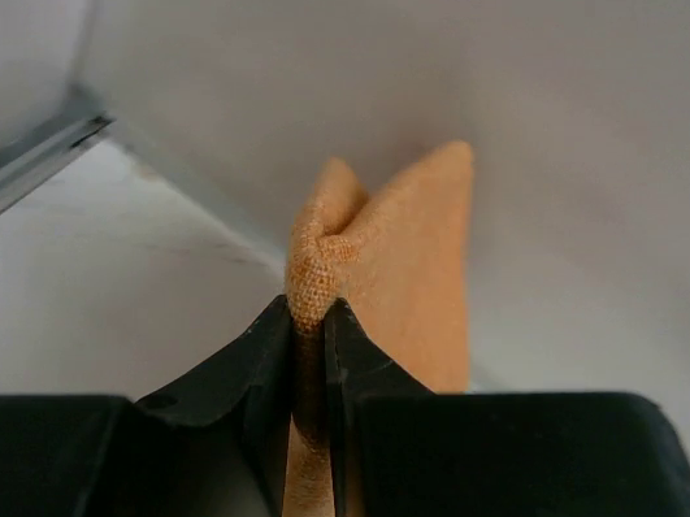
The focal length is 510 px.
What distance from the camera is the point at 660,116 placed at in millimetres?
378

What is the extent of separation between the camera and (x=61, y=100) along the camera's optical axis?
1.793 feet

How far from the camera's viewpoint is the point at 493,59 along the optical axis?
39.4 centimetres

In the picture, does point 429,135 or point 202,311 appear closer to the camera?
point 429,135

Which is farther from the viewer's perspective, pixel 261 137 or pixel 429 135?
pixel 261 137

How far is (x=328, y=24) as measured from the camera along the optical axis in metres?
0.422

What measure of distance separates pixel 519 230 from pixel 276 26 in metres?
0.291

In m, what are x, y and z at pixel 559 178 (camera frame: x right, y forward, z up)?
(0.185, 0.438, 0.069)

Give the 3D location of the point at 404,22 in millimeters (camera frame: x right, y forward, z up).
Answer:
(47, 400, 187)

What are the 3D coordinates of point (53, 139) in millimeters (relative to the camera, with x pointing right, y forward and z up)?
(-299, 513, 122)

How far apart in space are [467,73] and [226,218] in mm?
306

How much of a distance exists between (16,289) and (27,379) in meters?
0.079

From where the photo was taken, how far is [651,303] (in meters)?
0.487

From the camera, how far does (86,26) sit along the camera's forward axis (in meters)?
0.503

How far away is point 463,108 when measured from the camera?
0.428 meters

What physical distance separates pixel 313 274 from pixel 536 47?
12.91 inches

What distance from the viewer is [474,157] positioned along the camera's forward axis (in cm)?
45.4

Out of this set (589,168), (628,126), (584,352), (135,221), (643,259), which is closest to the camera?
(628,126)

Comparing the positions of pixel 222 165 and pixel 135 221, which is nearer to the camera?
pixel 135 221

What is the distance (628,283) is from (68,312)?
508mm

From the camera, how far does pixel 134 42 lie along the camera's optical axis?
50.0 cm

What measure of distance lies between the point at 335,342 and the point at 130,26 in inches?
19.77

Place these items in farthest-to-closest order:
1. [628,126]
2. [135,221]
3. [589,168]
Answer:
[135,221] → [589,168] → [628,126]
